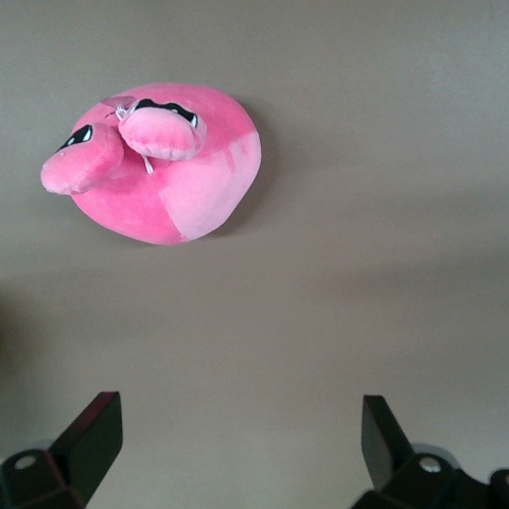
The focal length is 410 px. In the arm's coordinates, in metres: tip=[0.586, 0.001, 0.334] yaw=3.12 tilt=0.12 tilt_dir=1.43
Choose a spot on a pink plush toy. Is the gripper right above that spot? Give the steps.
Pink plush toy: pixel (168, 180)
Where the gripper would land: (264, 240)
Error right in the picture ≈ -0.071 m
Error up in the picture ≈ 0.079 m
Picture right, in the arm's axes = (cos(yaw), sin(yaw)) = (cos(3.12), sin(3.12)) = (-1.000, 0.022)
Picture up, in the arm's axes = (-sin(yaw), cos(yaw)) = (-0.022, -1.000)
Move = error right * picture right + error up * picture up = -0.071 * (-1.000, 0.022) + 0.079 * (-0.022, -1.000) = (0.069, -0.081) m
Target = tip + move = (0.586, 0.001) + (0.069, -0.081) = (0.655, -0.080) m
Distance to move = sqrt(0.069^2 + (-0.081)^2) = 0.106 m
Lined up (within 0.02 m)? 0.106 >= 0.02, so no
